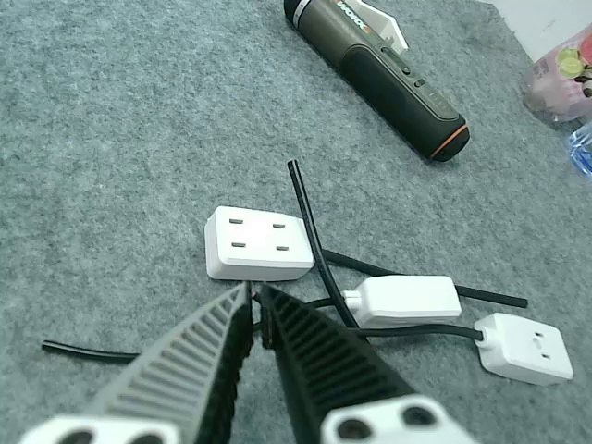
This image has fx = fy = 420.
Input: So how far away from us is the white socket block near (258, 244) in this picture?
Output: 18.4 centimeters
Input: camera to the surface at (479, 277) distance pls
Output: 25.7 centimeters
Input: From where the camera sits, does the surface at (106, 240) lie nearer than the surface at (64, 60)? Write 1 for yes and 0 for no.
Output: 1
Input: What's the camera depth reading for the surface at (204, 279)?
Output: 18.8 centimeters
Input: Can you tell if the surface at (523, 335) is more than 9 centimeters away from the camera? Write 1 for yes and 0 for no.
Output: 1
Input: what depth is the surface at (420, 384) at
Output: 20.3 centimeters
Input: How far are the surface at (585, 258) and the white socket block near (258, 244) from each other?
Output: 26.3 centimeters
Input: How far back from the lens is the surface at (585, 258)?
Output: 30.9 centimeters
